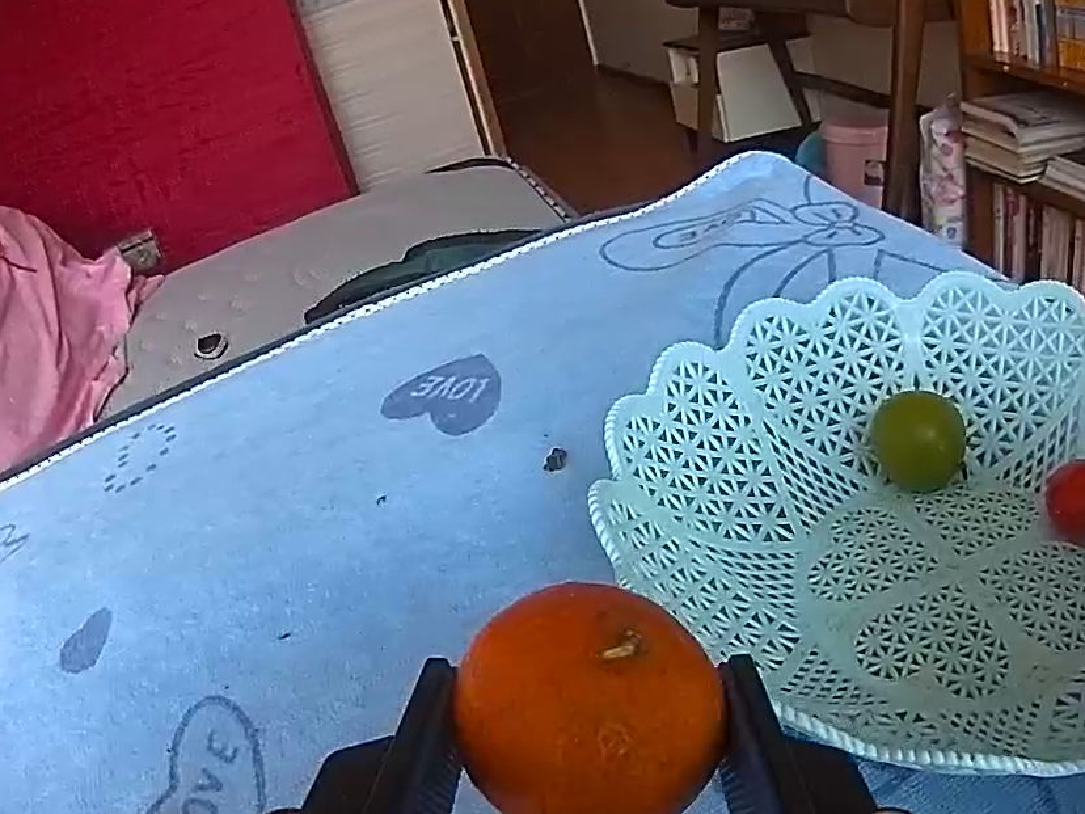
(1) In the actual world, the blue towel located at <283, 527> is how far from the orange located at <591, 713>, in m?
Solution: 0.29m
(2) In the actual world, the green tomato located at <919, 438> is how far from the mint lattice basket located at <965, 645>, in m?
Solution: 0.08m
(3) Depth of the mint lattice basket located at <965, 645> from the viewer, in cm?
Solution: 21cm
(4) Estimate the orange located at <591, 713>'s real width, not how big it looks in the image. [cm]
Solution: 4cm
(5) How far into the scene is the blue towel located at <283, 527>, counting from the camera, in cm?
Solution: 35cm
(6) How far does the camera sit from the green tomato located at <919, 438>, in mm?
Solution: 256mm
